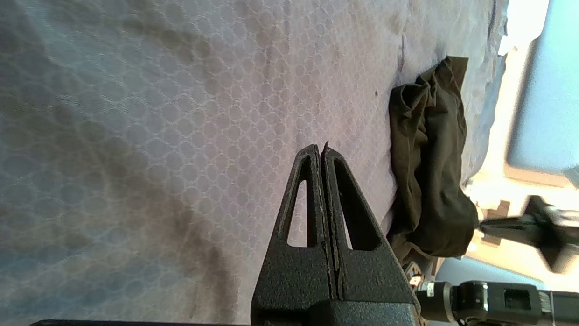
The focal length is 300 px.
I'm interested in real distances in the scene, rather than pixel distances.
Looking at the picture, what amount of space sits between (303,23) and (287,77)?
0.105 feet

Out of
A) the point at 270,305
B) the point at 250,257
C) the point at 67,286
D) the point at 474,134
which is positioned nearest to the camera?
the point at 270,305

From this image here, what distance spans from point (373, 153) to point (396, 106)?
6.0 cm

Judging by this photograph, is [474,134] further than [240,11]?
Yes

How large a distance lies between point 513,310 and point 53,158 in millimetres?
619

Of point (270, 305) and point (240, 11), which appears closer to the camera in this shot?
point (270, 305)

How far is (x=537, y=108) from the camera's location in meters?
1.05

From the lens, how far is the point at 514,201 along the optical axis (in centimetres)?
116.4

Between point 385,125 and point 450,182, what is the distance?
0.510 ft

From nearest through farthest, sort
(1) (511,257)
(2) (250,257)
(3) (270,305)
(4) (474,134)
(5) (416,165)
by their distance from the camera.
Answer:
(3) (270,305) < (2) (250,257) < (5) (416,165) < (4) (474,134) < (1) (511,257)

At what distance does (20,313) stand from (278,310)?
0.314 feet

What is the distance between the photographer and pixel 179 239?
0.434 ft

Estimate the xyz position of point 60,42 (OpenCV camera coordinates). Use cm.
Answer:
(-6.9, -3.6, 9.0)

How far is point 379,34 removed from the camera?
0.828 ft

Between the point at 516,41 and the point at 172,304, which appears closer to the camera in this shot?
the point at 172,304

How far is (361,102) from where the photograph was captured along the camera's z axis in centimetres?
25.4

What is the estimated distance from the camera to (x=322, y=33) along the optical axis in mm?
186

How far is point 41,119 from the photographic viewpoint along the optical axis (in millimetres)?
92

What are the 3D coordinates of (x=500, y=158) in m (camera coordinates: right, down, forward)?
(0.819, -0.017, 1.154)

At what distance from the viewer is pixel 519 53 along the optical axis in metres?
1.03

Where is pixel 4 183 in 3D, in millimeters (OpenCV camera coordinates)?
(-86, 6, 91)

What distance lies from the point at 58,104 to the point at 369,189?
263 millimetres

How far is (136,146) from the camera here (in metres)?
0.11
